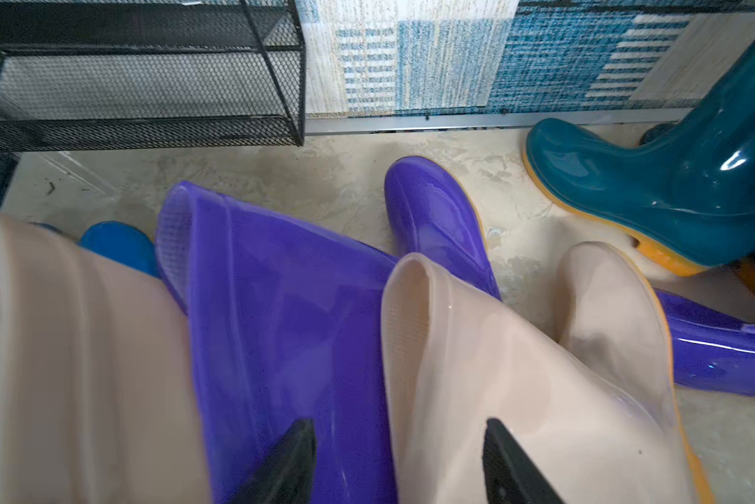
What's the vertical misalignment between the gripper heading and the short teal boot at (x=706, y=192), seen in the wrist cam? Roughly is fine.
12 millimetres up
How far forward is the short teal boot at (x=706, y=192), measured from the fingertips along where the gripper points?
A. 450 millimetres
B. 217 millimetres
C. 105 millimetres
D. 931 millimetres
B.
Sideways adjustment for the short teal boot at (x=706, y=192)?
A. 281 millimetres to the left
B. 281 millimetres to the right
B.
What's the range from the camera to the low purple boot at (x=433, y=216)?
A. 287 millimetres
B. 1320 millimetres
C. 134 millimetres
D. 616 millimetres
A.
